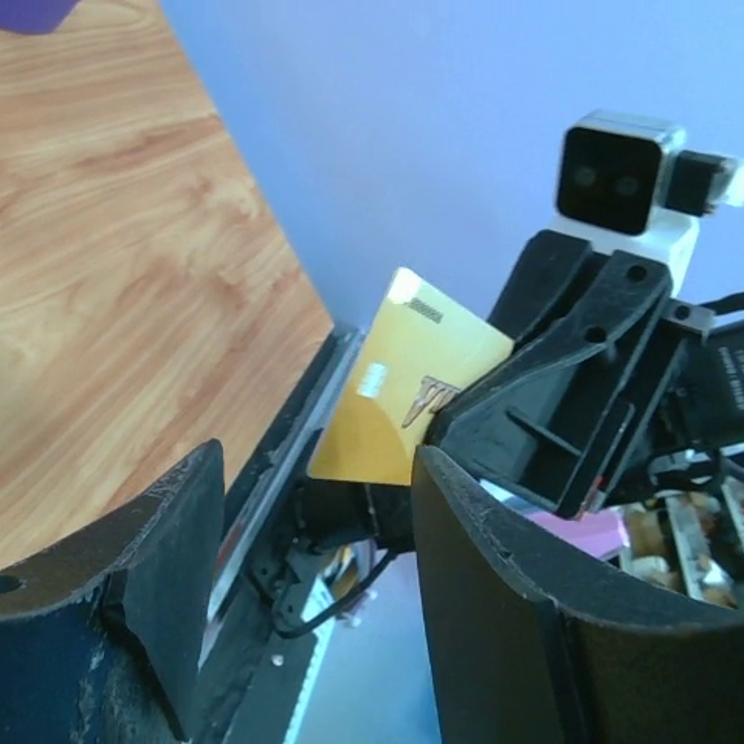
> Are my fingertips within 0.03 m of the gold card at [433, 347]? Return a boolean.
False
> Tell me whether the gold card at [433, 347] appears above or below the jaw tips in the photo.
Above
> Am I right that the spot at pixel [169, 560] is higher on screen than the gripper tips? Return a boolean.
False
